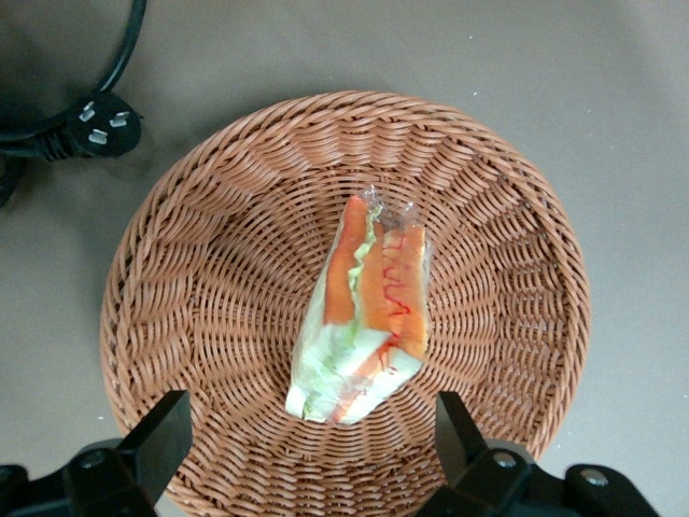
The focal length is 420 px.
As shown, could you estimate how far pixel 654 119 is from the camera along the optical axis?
30.7 centimetres

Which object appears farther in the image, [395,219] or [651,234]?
[651,234]

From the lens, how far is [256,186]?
0.26m

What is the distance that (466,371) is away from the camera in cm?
30.3

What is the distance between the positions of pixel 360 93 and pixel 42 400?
0.28 meters

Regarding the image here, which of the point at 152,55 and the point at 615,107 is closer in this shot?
the point at 152,55

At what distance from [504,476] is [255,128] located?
19.3 centimetres

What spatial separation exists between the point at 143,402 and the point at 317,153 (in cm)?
18.1

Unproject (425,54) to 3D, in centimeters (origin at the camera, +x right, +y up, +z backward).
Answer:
(5.2, 13.8, -27.4)

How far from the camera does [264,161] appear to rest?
23.9 centimetres

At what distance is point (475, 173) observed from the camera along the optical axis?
25.3 cm

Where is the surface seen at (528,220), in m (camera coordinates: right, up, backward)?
(0.111, 0.027, -0.255)

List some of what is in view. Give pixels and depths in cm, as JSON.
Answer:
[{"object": "basket", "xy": [214, 269], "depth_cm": 26.7}, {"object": "sandwich", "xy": [363, 311], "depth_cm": 17.2}]

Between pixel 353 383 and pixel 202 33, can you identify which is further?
pixel 202 33

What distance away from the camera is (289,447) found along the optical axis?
0.974ft

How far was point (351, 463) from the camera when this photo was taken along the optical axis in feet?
1.01

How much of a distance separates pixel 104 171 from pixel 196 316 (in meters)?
0.11

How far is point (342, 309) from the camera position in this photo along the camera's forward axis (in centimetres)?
17.3
